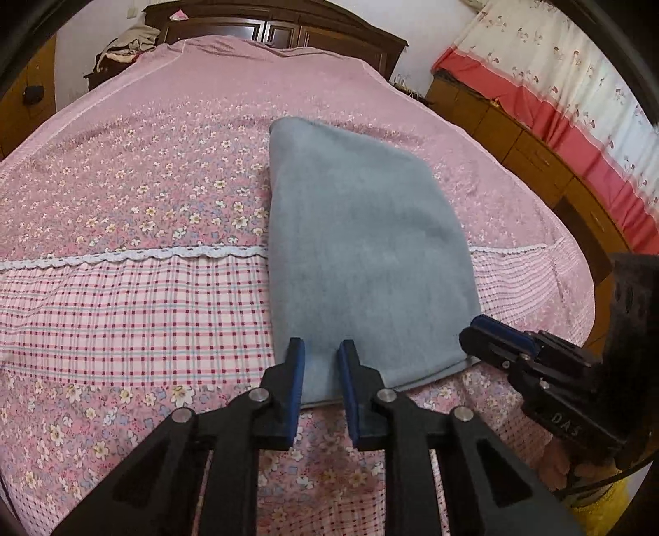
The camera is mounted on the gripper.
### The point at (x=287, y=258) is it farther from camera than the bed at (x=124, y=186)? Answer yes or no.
no

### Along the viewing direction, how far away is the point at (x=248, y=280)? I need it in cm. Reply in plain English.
Along the camera's viewing axis, the point at (x=248, y=280) is 14.8 cm out.

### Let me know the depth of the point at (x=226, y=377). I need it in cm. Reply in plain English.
The camera is separated from the point at (x=226, y=377) by 11.4 cm.

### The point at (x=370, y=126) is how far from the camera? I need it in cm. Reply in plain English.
The point at (x=370, y=126) has a depth from the camera of 32.9 cm.

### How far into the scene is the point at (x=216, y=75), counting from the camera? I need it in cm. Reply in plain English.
The distance between the lens and the point at (x=216, y=75) is 45.3 cm.

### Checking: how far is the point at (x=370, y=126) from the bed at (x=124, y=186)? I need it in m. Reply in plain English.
distance from the point at (x=370, y=126) to the bed at (x=124, y=186) is roughly 0.339 m

